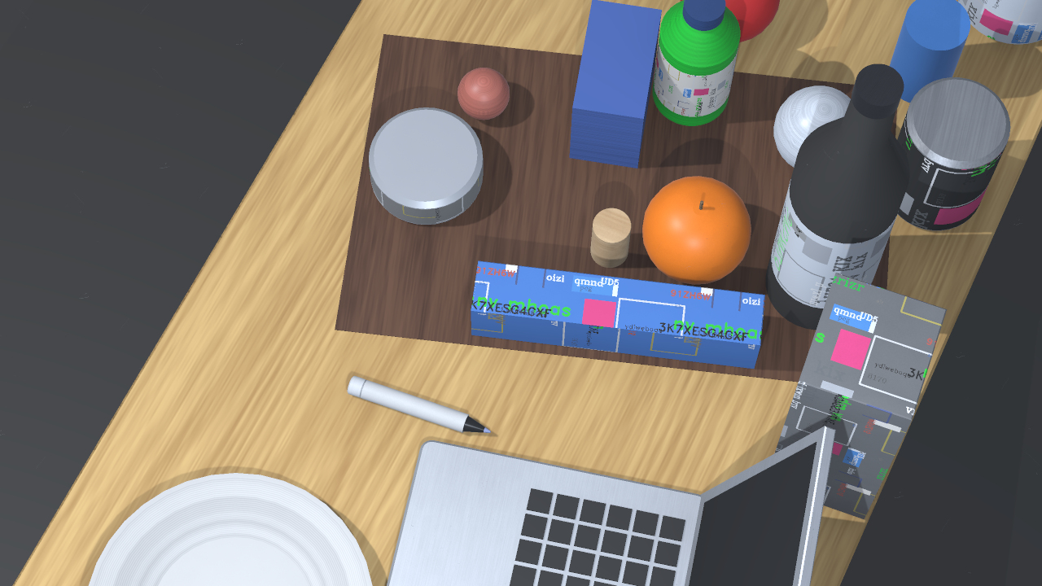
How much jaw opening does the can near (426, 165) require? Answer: 0.3 ft
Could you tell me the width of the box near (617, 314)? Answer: 0.2 ft
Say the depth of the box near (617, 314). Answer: 5.2 ft
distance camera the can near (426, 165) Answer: 5.4 ft
